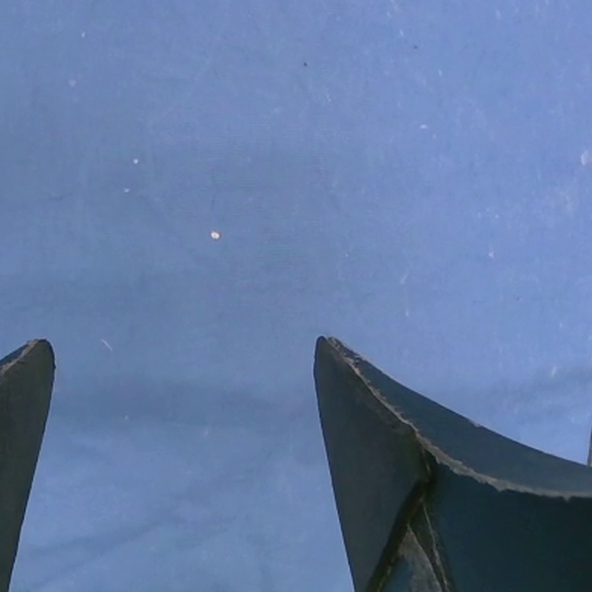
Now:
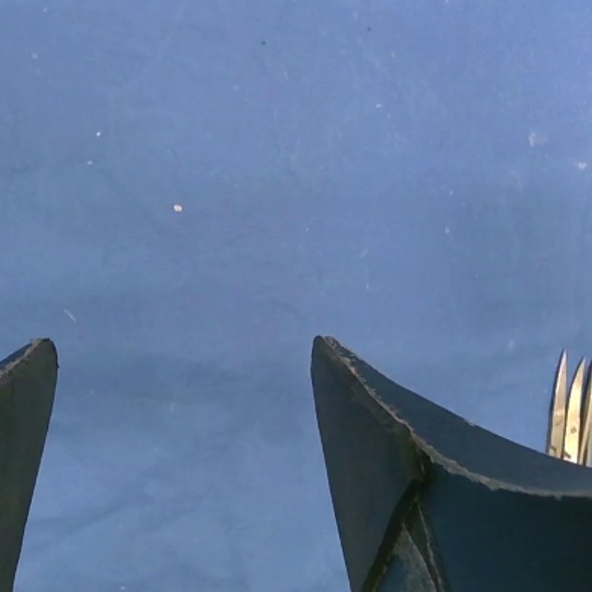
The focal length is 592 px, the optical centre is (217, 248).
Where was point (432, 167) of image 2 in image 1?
[477, 189]
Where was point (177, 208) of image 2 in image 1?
[215, 235]
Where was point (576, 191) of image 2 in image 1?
out of view
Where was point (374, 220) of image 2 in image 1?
[416, 244]
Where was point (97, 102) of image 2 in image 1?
[135, 128]
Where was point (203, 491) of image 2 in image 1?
[236, 513]
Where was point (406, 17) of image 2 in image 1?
[455, 33]
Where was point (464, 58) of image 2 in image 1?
[514, 75]
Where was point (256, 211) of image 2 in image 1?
[295, 237]
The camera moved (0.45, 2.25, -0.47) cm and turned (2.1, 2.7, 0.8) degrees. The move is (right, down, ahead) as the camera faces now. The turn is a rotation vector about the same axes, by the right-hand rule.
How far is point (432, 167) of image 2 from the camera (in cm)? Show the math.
In image 1: (477, 189)
Lens distortion: small
With the camera's turn undone = (477, 189) rotated by (-2.1, -2.7, -0.8) degrees = (443, 208)
Parallax in y = 208 - 167 = 41 px
Pixels from centre = 208 - 248 = -40 px
Depth = (focal length * move down - pixels from centre * move ahead) / parallax = (592 * 2.25 - (-40) * (-0.47)) / 41 = (1332 - 18.8) / 41 = 1313.2 / 41 = 32.0 cm
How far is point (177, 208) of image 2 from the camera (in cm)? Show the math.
In image 1: (215, 235)
Lens distortion: small
With the camera's turn undone = (215, 235) rotated by (-2.1, -2.7, -0.8) degrees = (187, 257)
Parallax in y = 257 - 208 = 49 px
Pixels from centre = 257 - 248 = 9 px
Depth = (focal length * move down - pixels from centre * move ahead) / parallax = (592 * 2.25 - 9 * (-0.47)) / 49 = (1332 - (-4.23)) / 49 = 1336.23 / 49 = 27.3 cm
